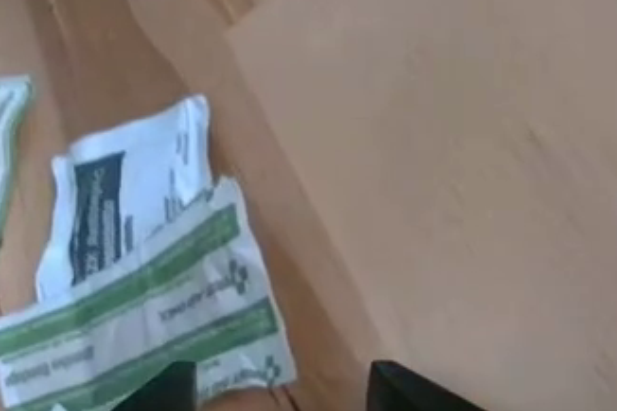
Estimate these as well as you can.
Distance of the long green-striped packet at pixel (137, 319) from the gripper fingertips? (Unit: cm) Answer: 4.8
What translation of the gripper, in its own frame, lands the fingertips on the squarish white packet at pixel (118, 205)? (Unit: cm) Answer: 3.9 to the left, 1.8 up, 5.8 forward
